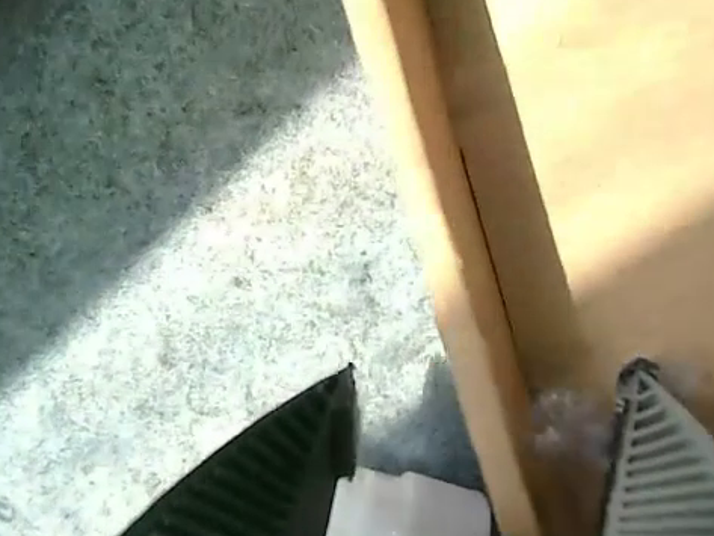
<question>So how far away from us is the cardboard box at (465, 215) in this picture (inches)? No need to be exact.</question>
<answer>~5 in.</answer>
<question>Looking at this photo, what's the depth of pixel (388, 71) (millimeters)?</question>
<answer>~103 mm.</answer>
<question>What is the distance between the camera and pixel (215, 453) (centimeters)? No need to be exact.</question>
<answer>~11 cm.</answer>
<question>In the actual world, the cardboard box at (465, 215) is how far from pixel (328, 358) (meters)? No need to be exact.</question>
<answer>~0.05 m.</answer>
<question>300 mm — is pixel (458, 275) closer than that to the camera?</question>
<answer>Yes.</answer>
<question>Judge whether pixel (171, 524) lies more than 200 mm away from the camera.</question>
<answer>No.</answer>
